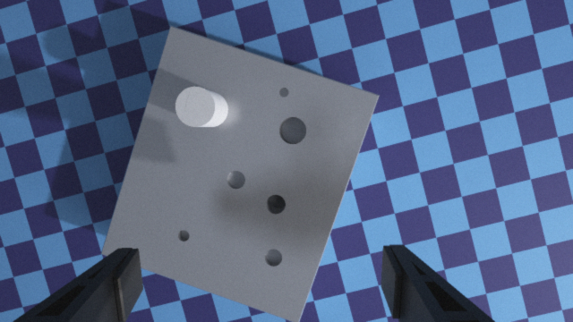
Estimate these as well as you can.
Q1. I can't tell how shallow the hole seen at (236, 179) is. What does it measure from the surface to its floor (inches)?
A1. 0.2 inches

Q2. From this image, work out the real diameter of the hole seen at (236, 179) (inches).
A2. 0.3 inches

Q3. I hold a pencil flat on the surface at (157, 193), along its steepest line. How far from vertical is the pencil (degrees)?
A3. 90 deg

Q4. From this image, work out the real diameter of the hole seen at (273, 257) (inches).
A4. 0.3 inches

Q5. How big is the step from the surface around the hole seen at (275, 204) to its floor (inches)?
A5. 0.6 inches

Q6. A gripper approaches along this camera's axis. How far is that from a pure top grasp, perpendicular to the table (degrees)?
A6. 6 deg

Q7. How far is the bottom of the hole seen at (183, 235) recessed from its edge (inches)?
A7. 0.2 inches

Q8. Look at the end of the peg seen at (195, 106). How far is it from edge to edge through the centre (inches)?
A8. 0.6 inches

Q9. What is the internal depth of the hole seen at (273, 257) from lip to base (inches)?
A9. 0.2 inches

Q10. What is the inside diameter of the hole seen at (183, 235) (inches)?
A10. 0.2 inches

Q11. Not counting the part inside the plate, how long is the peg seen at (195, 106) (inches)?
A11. 1.0 inches

